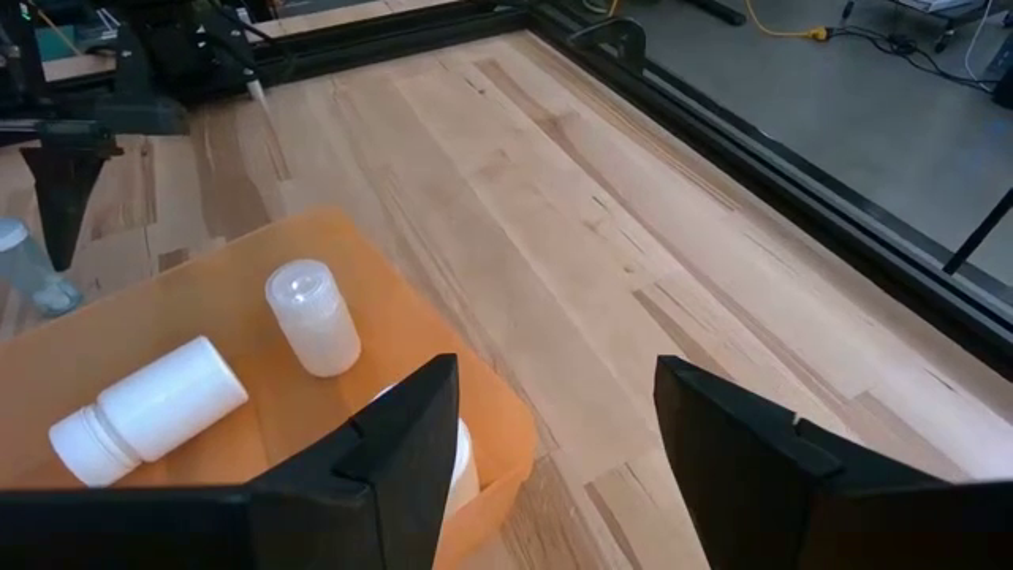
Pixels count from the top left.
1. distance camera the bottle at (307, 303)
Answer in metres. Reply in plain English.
The bottle at (307, 303) lies at roughly 0.240 m from the camera.
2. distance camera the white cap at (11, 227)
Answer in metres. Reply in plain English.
The white cap at (11, 227) lies at roughly 0.286 m from the camera.
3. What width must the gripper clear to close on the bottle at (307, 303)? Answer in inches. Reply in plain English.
To grasp the bottle at (307, 303), the gripper must open about 1.2 in.
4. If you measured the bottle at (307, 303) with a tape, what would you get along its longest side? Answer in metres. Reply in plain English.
From one end to the other, the bottle at (307, 303) is roughly 0.062 m.
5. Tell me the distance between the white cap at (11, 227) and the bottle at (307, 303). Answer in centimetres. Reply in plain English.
The actual distance between the white cap at (11, 227) and the bottle at (307, 303) is close to 19.5 cm.
